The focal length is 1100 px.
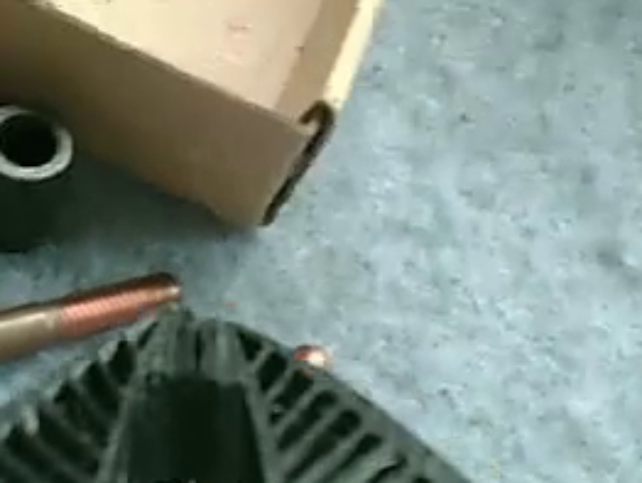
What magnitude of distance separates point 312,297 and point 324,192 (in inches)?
1.06

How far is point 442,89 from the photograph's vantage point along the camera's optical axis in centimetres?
28.4

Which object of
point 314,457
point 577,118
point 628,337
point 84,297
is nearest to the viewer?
point 314,457

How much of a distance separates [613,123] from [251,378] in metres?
0.207

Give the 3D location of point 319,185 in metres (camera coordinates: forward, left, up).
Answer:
(0.262, 0.000, 0.013)

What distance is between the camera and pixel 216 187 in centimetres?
23.6

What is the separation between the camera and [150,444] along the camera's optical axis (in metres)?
0.117

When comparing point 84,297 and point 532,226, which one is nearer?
point 84,297

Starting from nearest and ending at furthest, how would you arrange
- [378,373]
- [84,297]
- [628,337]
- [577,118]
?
[84,297] → [378,373] → [628,337] → [577,118]

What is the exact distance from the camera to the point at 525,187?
28.0cm

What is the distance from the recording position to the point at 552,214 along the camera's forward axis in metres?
0.280

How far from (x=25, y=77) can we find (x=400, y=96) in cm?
9.8

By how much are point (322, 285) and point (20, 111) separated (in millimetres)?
79

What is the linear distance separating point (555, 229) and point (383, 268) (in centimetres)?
4.9

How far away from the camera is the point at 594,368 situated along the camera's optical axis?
26.6 cm

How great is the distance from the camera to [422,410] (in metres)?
0.248

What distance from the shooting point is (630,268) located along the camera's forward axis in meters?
0.281

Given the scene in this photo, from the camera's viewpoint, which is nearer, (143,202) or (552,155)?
(143,202)

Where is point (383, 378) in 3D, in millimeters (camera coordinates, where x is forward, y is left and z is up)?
(248, -14, -30)

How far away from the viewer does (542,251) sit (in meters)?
0.274

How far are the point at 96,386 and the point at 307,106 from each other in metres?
0.109

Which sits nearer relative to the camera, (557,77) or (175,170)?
(175,170)

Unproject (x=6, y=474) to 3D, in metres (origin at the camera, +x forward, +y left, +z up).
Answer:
(0.098, 0.027, -0.020)
